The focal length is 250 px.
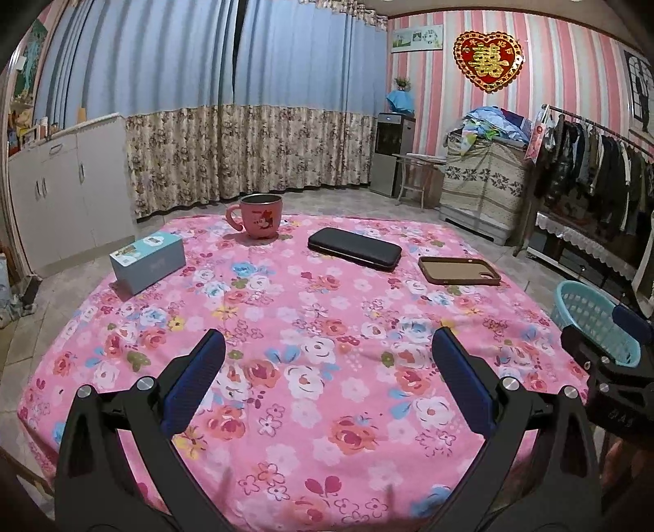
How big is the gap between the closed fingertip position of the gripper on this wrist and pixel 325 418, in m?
0.094

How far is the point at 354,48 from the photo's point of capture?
2.202 m

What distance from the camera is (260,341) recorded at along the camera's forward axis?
0.775 feet

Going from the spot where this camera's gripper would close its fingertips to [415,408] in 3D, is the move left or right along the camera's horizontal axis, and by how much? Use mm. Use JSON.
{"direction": "right", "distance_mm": 73}

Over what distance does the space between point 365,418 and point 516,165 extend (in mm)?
2197

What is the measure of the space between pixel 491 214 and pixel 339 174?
179.0 cm

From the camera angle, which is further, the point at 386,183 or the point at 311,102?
the point at 386,183

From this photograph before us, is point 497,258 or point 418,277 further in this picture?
point 497,258

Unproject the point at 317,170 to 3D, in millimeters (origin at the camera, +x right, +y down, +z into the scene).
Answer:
(-108, -1021, 2751)

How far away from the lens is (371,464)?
13.1 centimetres

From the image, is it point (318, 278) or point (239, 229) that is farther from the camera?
point (239, 229)

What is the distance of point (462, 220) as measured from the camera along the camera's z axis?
2.077m

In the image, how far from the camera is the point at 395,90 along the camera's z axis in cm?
247.7

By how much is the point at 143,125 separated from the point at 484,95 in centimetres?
322.7

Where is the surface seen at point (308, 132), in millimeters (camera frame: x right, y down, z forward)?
(-195, -1370, 2475)

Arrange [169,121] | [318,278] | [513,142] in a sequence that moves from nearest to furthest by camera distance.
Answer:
1. [318,278]
2. [513,142]
3. [169,121]

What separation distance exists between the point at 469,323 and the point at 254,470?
0.265 metres

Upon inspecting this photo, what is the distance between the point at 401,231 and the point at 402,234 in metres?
0.020

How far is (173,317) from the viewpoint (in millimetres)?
249

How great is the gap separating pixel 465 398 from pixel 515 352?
227 mm

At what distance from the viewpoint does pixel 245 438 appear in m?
0.143

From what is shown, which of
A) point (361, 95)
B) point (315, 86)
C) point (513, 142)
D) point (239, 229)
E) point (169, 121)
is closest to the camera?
point (239, 229)

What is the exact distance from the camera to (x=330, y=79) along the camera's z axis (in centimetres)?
228.2

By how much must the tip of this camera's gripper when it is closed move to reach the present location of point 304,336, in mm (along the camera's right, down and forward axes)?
(-22, 41, 115)

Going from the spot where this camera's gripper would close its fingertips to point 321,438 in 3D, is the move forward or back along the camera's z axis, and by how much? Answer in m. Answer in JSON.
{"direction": "forward", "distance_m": 0.021}

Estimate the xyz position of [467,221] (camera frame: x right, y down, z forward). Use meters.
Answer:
(1.278, -0.352, 2.026)

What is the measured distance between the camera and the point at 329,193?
2764 millimetres
